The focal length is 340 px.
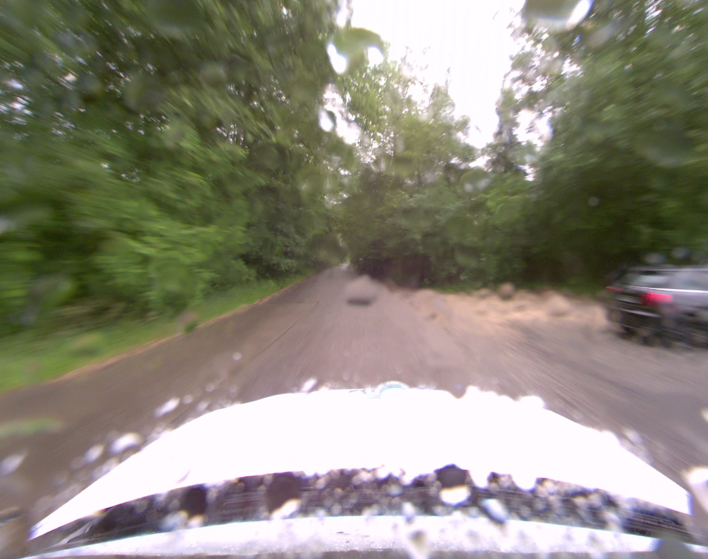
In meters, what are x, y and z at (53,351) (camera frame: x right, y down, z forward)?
(-5.13, 1.20, 6.25)

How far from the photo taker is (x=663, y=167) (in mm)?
10006

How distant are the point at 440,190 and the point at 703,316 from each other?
668 inches

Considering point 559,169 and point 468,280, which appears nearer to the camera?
point 559,169

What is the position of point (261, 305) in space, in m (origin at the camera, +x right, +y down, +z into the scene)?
(-3.17, 0.88, 12.20)

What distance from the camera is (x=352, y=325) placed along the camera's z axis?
8.15 meters

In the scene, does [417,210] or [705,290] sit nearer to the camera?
[705,290]

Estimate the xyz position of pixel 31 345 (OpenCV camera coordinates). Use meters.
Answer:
(-4.58, 0.91, 5.22)

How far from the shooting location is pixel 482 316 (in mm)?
9448

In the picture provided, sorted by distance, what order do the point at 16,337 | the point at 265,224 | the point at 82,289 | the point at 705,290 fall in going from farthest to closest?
the point at 265,224 → the point at 82,289 → the point at 16,337 → the point at 705,290

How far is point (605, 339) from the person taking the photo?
252 inches

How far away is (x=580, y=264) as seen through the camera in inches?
688

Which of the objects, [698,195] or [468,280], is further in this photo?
[468,280]

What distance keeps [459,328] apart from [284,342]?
12.6ft

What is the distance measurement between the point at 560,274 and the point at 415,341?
51.7ft

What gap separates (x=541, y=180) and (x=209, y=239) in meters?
13.4

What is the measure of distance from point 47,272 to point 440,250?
16648 millimetres

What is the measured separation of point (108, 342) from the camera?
6107mm

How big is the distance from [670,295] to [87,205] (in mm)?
9859

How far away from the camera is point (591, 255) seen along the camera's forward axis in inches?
721

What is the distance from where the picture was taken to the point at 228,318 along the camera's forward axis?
31.9ft

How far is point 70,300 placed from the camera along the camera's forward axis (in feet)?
25.0

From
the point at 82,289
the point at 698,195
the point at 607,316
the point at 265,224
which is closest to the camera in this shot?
the point at 607,316
